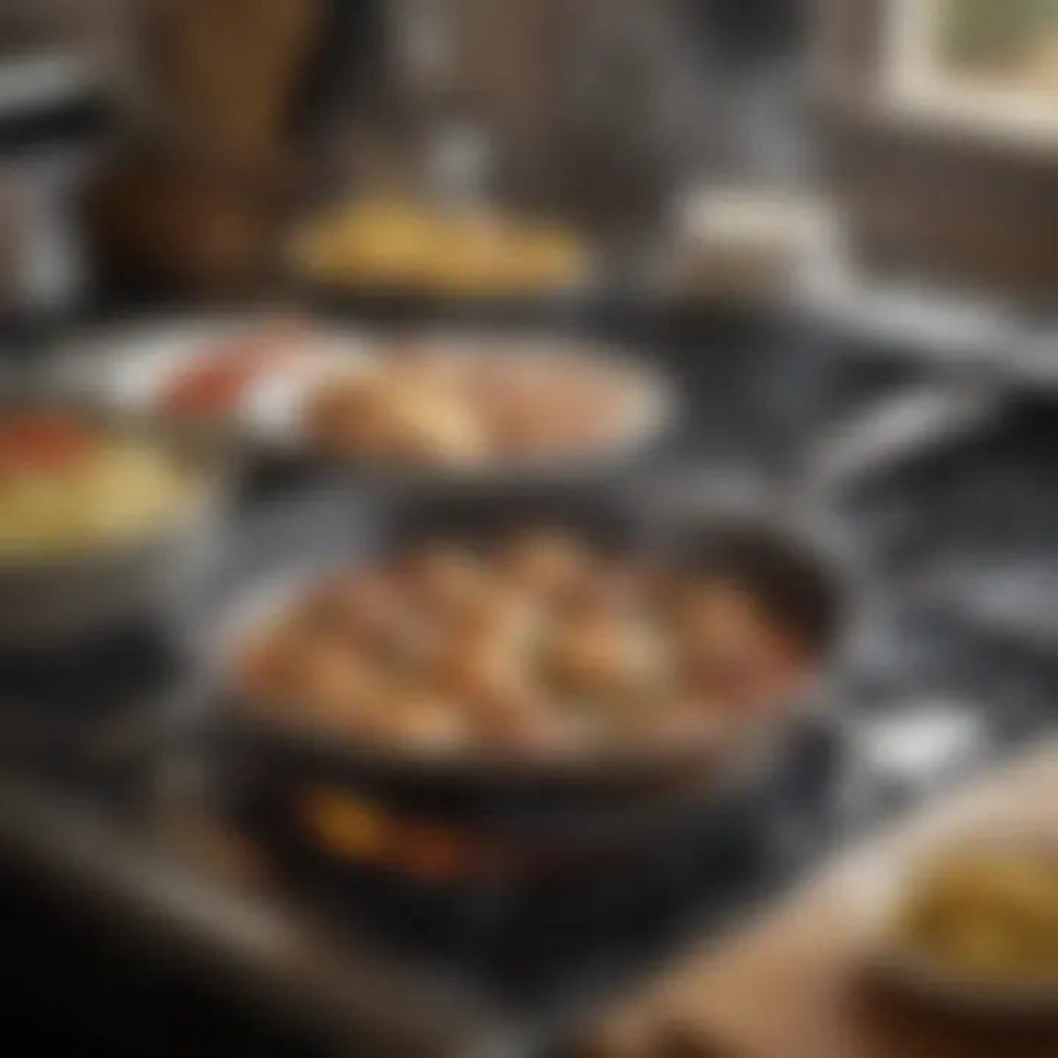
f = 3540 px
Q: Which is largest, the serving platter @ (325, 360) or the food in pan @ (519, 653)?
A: the serving platter
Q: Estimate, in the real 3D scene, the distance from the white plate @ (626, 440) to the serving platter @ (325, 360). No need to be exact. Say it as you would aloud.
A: twenty-three centimetres
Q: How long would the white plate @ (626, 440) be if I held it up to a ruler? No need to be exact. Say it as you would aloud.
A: twenty-four centimetres
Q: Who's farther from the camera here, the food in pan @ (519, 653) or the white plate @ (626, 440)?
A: the white plate
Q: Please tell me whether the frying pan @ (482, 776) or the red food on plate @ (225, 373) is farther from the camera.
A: the red food on plate
